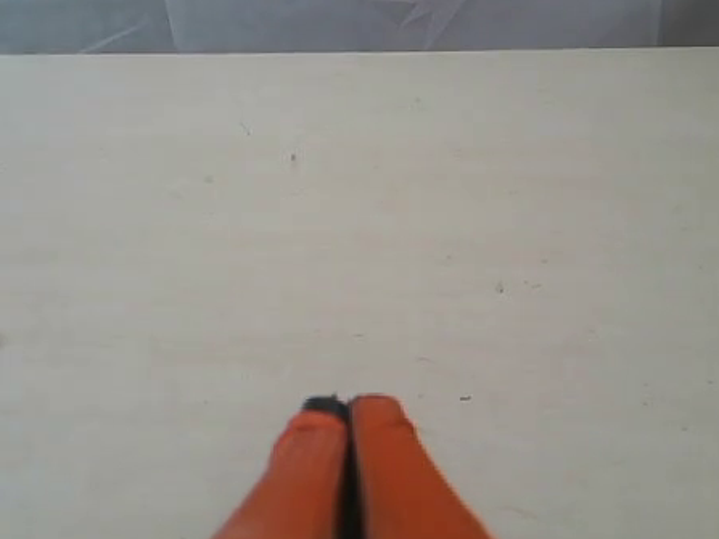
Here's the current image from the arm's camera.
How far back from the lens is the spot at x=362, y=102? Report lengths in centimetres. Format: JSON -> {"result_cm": 59.4}
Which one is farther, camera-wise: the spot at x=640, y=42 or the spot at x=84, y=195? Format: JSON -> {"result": "spot at x=640, y=42"}
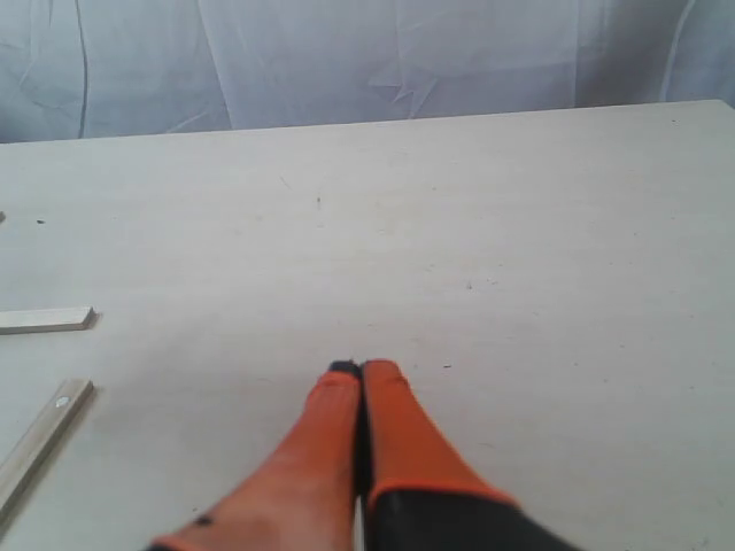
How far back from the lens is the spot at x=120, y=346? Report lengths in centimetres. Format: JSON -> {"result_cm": 39.2}
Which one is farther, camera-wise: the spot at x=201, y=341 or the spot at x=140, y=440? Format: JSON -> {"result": "spot at x=201, y=341"}
